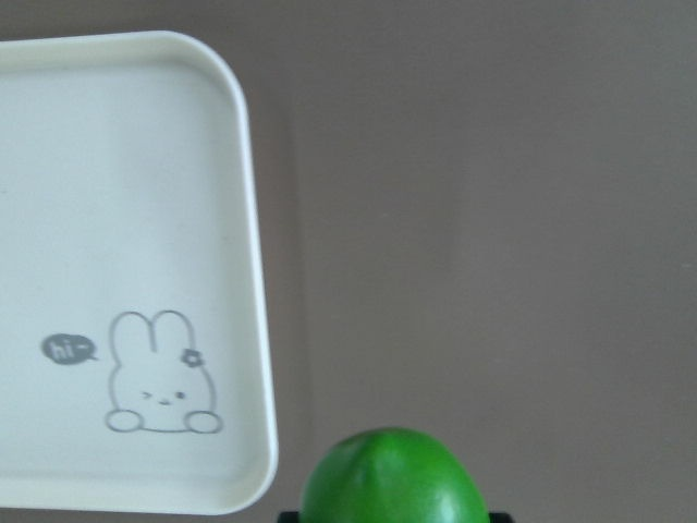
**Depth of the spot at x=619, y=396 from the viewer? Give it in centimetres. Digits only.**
23.0

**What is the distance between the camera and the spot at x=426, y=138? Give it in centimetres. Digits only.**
21.7

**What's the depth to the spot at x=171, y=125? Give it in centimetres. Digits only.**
22.6

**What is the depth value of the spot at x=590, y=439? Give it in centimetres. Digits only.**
23.5

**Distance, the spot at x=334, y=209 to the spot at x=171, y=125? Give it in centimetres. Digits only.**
8.2

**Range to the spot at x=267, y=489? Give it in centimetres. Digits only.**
25.6

